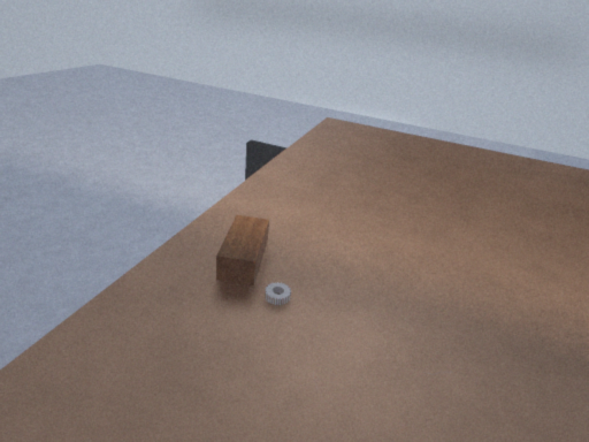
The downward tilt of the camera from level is 30°.
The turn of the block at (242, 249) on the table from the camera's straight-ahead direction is 3°.
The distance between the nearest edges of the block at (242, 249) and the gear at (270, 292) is 1.8 cm.
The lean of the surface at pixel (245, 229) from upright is 90°.
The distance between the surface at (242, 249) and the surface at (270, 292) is 6.2 cm.
